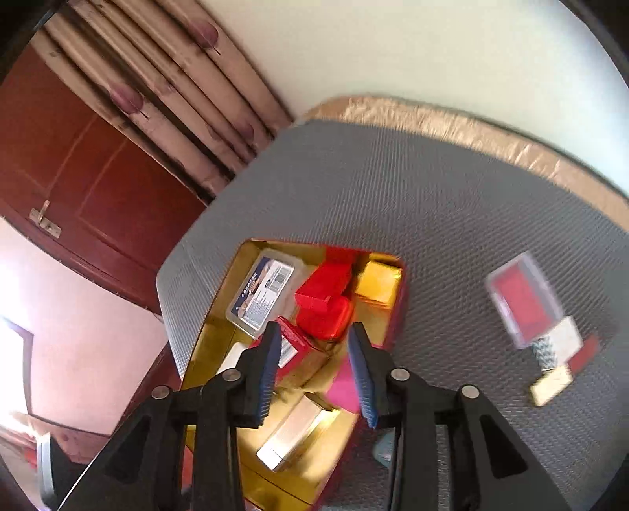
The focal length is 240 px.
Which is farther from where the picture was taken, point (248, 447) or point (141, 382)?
point (141, 382)

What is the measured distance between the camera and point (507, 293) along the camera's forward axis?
14.5cm

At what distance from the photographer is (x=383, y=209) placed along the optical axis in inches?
10.30

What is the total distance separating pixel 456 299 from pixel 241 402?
176 millimetres

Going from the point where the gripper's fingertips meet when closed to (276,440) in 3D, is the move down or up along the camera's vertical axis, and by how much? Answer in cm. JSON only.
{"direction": "down", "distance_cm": 9.2}

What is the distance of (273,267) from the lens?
0.747 ft

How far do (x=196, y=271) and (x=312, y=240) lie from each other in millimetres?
220

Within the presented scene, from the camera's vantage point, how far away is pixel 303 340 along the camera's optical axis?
6.61 inches

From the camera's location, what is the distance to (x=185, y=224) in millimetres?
737

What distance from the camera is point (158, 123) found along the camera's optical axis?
0.474 m

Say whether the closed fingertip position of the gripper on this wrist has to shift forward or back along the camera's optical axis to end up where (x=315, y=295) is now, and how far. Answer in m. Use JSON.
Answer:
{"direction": "forward", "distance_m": 0.060}

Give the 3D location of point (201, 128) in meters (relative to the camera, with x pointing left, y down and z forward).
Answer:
(0.311, -0.374, 0.553)

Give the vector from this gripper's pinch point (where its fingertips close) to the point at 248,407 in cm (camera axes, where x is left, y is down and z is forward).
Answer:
(2.1, 0.9, -6.5)

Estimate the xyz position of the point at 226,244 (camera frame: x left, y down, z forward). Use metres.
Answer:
(0.137, -0.027, 0.374)

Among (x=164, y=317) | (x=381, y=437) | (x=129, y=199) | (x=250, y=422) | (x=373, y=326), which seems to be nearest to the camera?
(x=250, y=422)

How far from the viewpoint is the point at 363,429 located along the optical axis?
146 mm

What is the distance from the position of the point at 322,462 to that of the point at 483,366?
14.2cm

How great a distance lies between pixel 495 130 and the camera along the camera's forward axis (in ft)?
0.755

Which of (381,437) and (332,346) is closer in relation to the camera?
(381,437)

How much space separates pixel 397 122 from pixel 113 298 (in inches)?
45.15

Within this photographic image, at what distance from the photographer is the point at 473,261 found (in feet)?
0.575

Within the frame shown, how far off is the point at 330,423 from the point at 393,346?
7.9cm

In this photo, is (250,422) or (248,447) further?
(248,447)

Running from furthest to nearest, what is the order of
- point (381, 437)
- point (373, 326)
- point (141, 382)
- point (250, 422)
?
point (141, 382) → point (373, 326) → point (381, 437) → point (250, 422)

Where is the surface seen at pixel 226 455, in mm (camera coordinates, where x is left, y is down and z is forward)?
(21, 47, 42)

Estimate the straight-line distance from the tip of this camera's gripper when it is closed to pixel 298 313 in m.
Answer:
0.073

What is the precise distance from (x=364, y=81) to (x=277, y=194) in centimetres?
29.9
